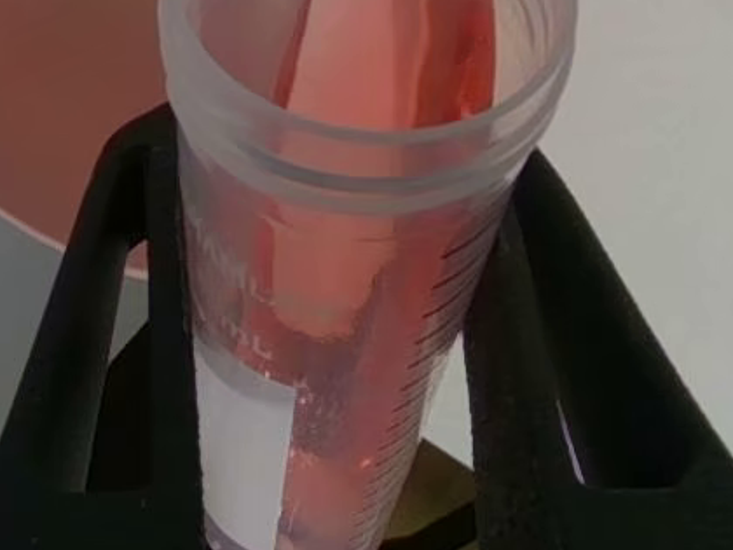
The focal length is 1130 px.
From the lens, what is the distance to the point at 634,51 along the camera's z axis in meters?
0.248

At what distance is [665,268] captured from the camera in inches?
11.25

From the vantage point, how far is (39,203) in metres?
0.260

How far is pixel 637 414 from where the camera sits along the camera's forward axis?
9.1cm

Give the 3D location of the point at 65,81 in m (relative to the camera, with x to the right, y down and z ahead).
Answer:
(-0.076, -0.049, 0.273)

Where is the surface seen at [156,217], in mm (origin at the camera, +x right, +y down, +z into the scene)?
(-21, -6, 111)

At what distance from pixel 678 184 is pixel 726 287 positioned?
0.101 ft

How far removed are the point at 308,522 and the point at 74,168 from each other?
0.478ft

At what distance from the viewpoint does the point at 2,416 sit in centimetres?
70.9

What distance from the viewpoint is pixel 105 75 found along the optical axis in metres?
0.275

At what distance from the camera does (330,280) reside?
10.4cm

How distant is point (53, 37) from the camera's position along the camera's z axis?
0.274 meters

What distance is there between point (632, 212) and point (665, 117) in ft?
0.098

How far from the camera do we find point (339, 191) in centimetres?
9.4

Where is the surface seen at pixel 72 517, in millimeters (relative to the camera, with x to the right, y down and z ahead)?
(-20, 17, 77)
